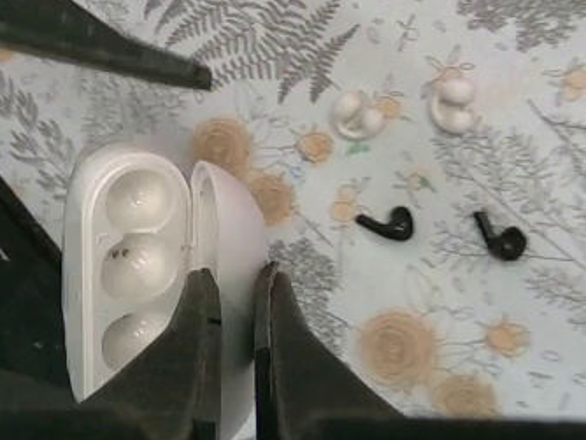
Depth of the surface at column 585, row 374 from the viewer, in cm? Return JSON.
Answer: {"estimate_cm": 34.0}
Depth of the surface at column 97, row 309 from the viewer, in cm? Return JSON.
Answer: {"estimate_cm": 14.3}
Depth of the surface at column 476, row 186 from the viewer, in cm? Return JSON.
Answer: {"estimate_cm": 35.8}
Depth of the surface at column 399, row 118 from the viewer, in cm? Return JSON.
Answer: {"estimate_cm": 37.0}
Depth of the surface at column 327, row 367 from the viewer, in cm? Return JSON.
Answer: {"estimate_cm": 9.3}
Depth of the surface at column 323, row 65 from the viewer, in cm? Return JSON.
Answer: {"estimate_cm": 38.3}
